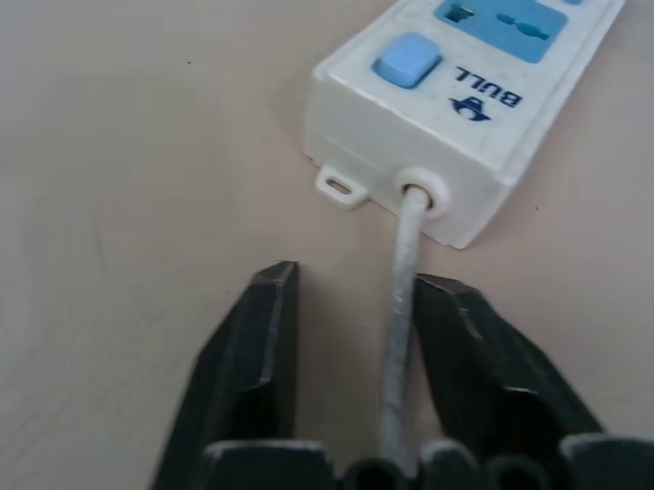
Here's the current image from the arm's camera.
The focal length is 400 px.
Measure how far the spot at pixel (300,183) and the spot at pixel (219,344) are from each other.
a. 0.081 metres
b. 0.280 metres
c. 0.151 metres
a
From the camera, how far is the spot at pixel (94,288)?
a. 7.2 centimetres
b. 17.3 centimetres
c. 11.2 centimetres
c
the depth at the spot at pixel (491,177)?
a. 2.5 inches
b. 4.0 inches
b
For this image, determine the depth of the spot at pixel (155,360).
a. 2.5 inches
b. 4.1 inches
b
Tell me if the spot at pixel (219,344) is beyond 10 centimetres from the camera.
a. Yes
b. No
b
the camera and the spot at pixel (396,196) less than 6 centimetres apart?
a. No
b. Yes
a
